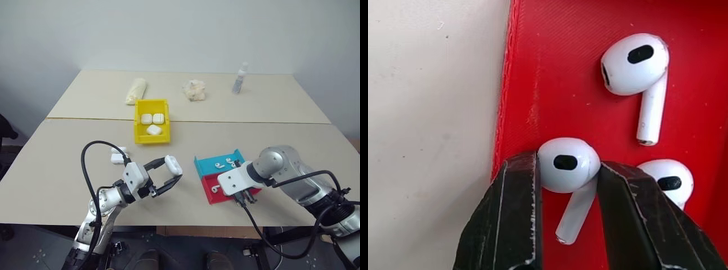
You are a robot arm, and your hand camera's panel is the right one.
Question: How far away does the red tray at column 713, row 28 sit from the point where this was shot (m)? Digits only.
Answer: 0.103

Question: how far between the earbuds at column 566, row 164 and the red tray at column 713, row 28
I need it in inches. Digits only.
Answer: 2.2

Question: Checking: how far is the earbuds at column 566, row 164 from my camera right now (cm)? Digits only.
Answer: 9.3

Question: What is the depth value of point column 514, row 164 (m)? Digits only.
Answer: 0.088

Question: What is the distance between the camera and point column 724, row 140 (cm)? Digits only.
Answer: 11.0

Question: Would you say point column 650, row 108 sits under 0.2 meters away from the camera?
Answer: Yes.

